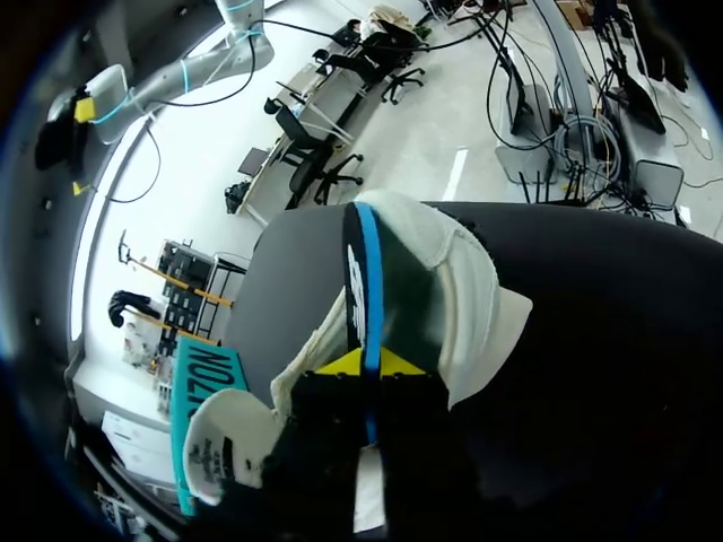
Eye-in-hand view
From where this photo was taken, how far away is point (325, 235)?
Its depth is about 38.1 cm.
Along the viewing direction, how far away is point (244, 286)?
It's about 66.1 cm away.
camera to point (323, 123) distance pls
Estimated at 282.3 cm.
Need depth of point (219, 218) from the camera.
257.1 cm or so.
